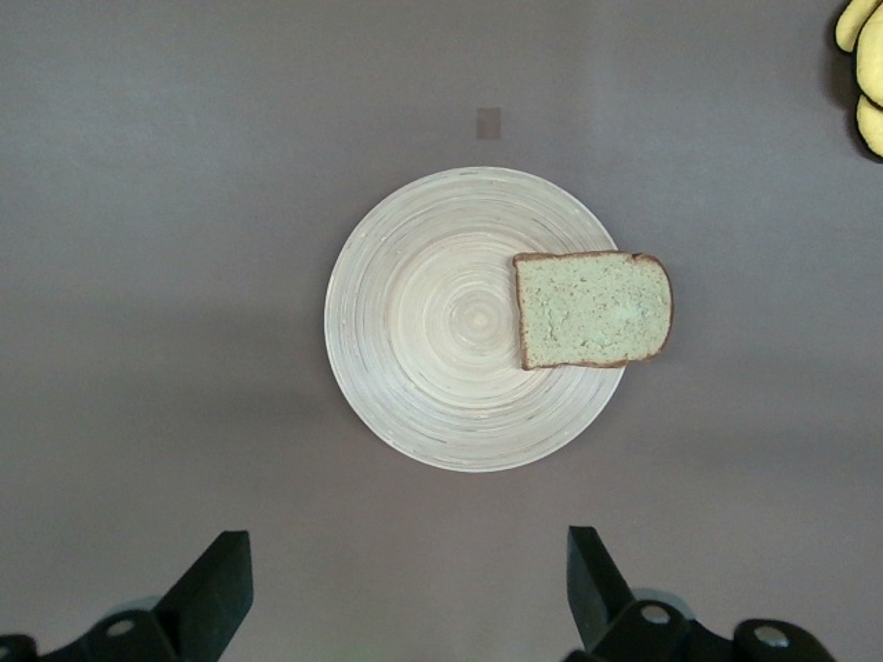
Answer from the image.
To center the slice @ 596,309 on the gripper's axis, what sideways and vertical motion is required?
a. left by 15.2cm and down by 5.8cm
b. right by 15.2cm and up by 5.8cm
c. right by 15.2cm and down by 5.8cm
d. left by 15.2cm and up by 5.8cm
b
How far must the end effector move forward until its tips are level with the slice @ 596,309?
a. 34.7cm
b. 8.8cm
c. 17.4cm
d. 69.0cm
a
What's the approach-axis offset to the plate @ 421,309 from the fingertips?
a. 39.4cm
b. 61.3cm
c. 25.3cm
a
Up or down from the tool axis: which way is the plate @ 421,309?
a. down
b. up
b
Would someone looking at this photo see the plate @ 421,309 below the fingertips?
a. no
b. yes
a
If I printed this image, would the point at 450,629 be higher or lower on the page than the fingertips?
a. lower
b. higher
a
